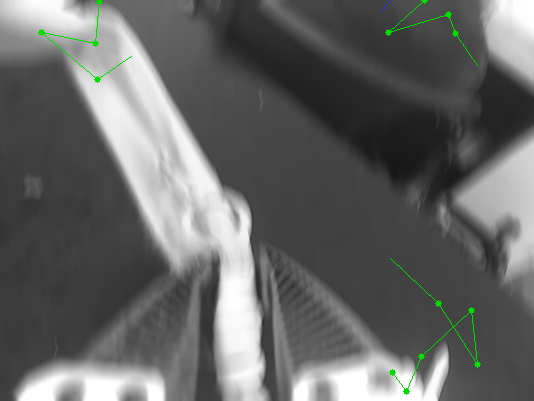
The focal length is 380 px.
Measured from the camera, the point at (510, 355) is 39.2 centimeters away.
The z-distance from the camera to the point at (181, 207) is 14.5 centimeters.
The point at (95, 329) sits 26.0 centimeters from the camera.
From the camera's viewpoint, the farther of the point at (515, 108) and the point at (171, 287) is the point at (515, 108).
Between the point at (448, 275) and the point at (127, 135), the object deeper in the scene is the point at (448, 275).
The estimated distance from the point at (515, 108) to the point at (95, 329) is 125.2 centimeters.
